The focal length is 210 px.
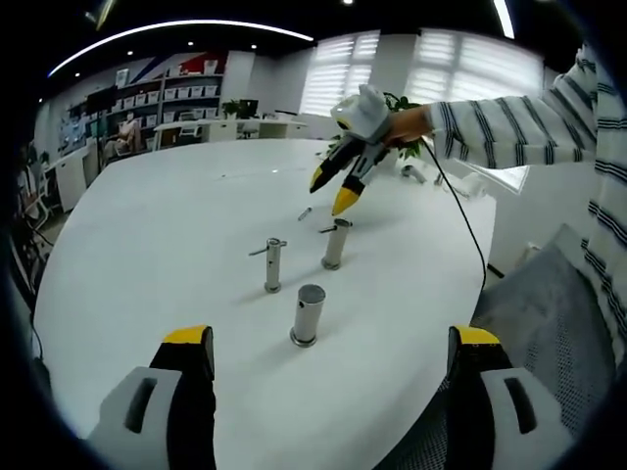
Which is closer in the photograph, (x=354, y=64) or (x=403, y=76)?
(x=403, y=76)

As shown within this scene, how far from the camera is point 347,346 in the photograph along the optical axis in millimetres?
178

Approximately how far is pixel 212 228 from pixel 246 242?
6.8 centimetres

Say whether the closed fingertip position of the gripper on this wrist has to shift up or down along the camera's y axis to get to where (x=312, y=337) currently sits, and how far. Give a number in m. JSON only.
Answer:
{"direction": "down", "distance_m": 0.029}

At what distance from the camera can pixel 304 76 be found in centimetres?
323.5

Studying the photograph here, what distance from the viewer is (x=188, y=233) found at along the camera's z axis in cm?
26.3

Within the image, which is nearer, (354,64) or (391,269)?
(391,269)

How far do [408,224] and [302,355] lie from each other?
0.360 m

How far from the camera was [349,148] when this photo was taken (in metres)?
0.317

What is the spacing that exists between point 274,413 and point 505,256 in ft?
8.416

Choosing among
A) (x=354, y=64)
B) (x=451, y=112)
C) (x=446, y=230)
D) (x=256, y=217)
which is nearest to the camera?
(x=451, y=112)

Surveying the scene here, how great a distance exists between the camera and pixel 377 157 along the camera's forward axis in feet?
0.947

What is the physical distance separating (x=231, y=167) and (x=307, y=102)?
3.758 metres

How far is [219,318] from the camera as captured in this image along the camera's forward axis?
0.563 feet

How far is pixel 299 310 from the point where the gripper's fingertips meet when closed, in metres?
0.041

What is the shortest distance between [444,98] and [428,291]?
2.565 m

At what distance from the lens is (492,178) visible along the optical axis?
5.368 feet

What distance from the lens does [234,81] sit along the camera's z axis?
11.098 feet

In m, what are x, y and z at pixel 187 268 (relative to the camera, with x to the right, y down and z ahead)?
(-0.171, 0.037, 0.210)

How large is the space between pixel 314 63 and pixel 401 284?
4401 mm

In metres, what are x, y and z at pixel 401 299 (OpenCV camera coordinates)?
(0.093, 0.076, 0.243)

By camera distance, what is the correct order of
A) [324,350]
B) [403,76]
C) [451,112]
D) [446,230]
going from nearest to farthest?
1. [324,350]
2. [451,112]
3. [446,230]
4. [403,76]

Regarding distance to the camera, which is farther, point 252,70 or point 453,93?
point 252,70

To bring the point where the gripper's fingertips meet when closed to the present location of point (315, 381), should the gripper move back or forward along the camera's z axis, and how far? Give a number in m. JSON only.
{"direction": "forward", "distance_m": 0.028}

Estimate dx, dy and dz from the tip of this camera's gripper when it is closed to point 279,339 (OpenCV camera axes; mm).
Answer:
(-47, 34, 56)

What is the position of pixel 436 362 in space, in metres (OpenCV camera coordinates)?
(0.115, 0.131, 0.168)

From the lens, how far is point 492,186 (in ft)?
5.458
